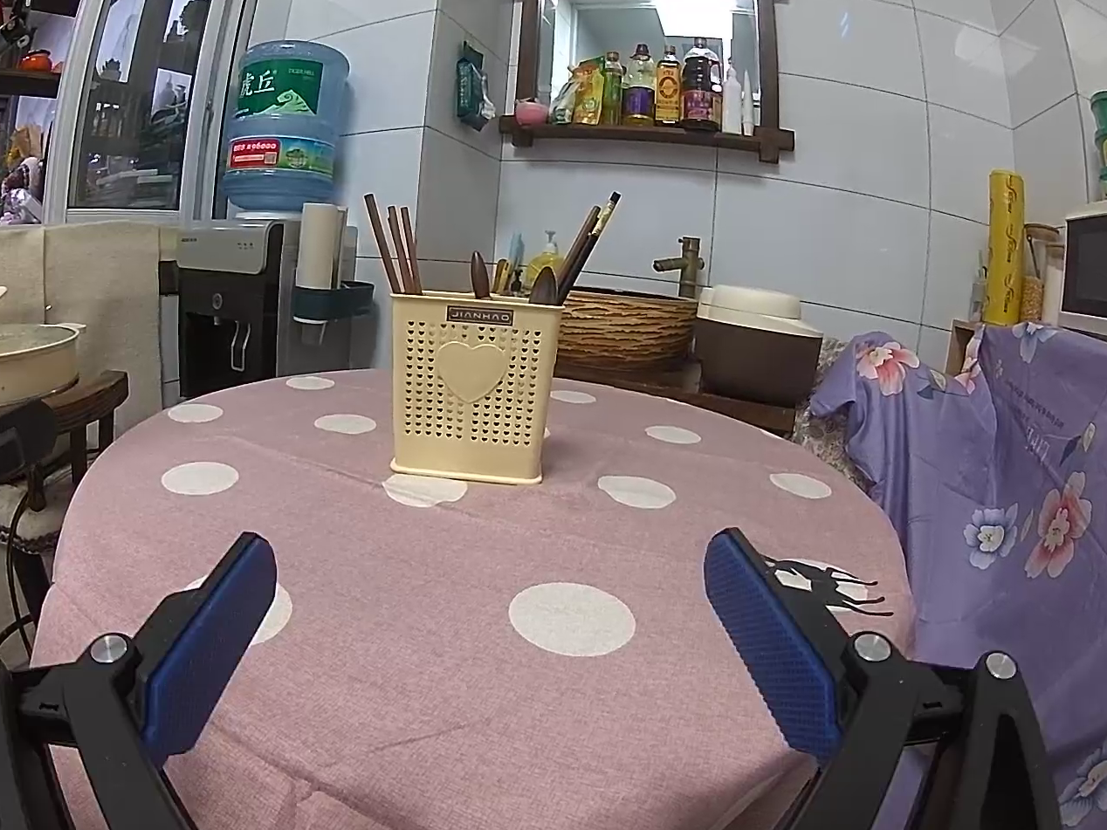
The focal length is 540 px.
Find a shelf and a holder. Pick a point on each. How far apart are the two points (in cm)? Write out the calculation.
Shelf: pixel (650, 138), depth: about 121.6 cm
Holder: pixel (476, 391), depth: about 44.1 cm
Gap across the image: about 75.0 cm
Depth gap = 121.6 - 44.1 = 77.5 cm
Straight-line distance = sqrt(gap across the image^2 + depth gap^2) = sqrt(75.0^2 + 77.5^2) = 107.8 cm
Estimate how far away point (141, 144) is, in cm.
99.3
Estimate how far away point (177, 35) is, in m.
0.970
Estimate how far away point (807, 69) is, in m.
1.024
